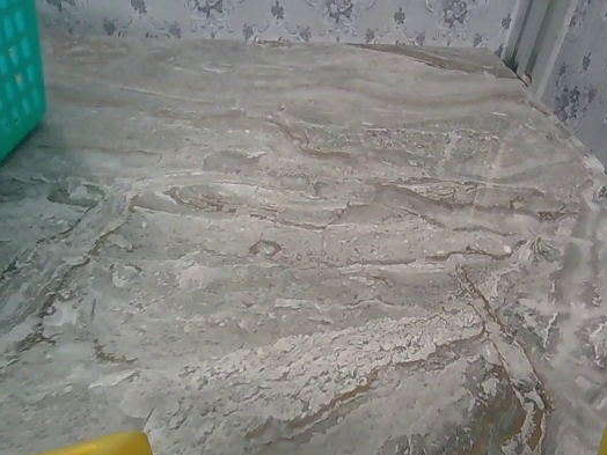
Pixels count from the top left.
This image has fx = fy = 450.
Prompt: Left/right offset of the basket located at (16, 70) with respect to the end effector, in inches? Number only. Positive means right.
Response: -7.3

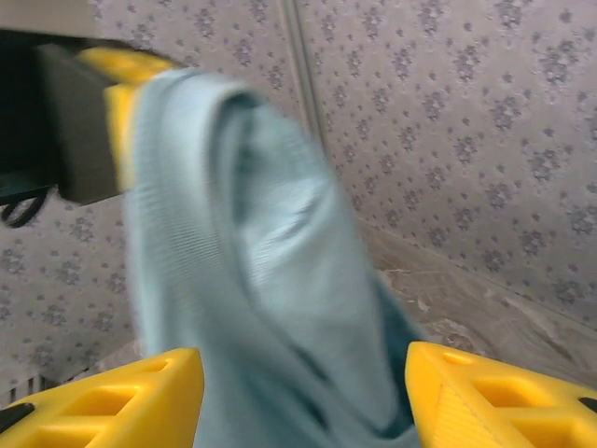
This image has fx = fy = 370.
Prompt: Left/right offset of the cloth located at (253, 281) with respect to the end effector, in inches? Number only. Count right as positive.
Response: -0.7

